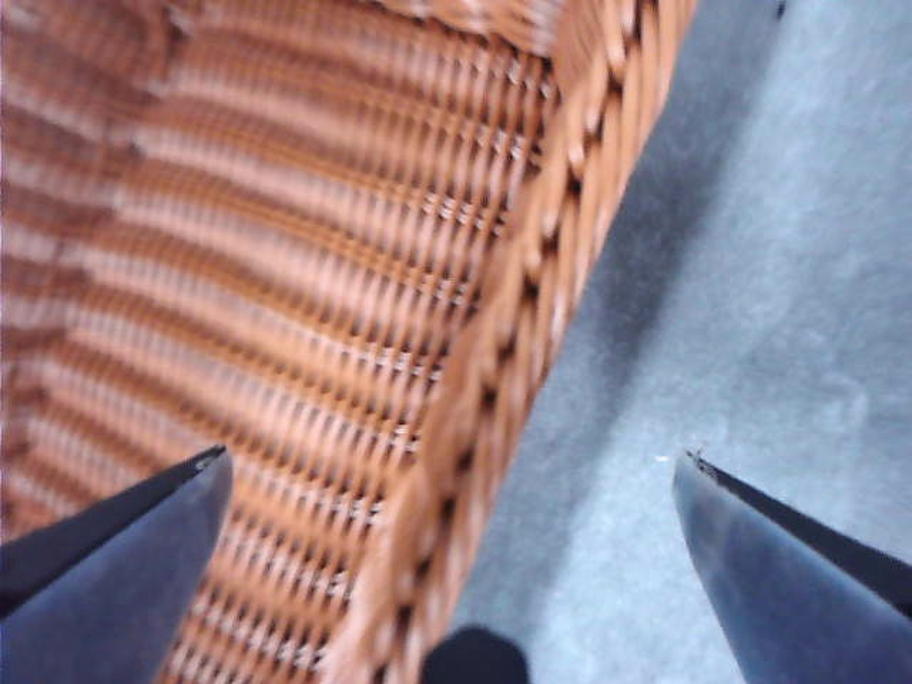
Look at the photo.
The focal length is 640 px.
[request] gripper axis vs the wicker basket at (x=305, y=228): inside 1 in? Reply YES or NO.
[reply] NO
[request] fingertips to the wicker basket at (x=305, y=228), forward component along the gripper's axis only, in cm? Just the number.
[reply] 8.1
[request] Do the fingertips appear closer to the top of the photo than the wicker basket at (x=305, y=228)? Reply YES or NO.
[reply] NO
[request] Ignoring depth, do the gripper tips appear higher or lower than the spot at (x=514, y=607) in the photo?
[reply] higher
